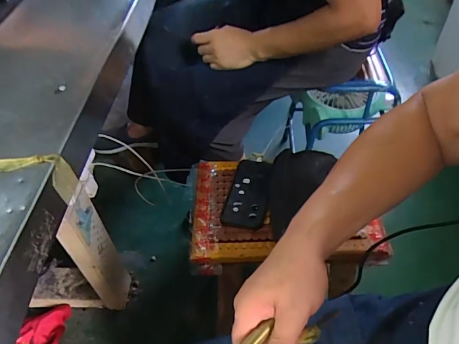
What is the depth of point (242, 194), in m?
0.72
